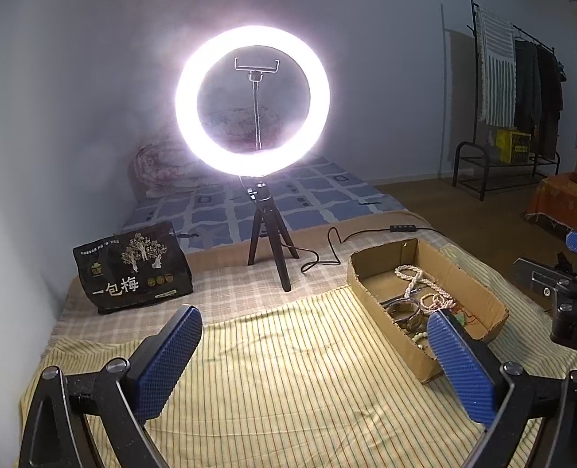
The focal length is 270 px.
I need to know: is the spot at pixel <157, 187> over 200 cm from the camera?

no

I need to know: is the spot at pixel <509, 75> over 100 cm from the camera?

yes

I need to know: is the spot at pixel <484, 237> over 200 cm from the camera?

no

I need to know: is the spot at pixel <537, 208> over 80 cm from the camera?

yes

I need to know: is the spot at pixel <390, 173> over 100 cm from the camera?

yes

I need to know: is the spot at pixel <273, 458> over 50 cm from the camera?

no

